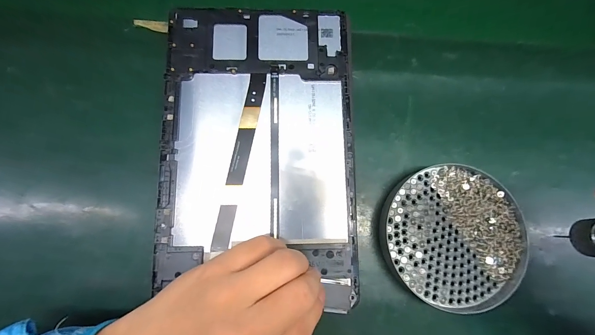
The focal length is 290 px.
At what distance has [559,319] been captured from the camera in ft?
0.768

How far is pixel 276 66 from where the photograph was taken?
0.771 ft

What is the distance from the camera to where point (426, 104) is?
0.874 ft

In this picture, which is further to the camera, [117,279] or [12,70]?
[12,70]

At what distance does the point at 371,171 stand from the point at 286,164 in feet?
0.265

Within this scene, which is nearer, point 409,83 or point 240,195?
point 240,195

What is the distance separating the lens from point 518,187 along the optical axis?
0.260 m

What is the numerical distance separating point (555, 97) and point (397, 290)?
23.6cm

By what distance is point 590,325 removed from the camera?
9.01 inches

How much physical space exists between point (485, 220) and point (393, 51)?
0.561 feet

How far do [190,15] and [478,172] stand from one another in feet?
0.904

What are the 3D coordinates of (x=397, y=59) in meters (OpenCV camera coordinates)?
(0.096, -0.102, 0.270)

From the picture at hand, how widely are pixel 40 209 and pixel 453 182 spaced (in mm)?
344

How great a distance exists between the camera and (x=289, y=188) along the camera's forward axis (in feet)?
0.725

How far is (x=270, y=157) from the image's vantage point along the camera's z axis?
0.743ft

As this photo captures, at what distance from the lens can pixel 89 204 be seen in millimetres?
241

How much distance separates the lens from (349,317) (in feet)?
0.782

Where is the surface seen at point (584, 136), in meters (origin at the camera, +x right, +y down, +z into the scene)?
(0.268, -0.029, 0.263)

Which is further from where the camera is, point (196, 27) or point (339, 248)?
point (196, 27)

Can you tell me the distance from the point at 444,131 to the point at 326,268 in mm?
166

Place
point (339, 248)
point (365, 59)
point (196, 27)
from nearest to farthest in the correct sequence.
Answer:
1. point (339, 248)
2. point (196, 27)
3. point (365, 59)

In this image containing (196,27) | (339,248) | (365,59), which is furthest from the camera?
(365,59)

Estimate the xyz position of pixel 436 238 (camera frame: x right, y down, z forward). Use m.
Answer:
(0.115, 0.058, 0.235)
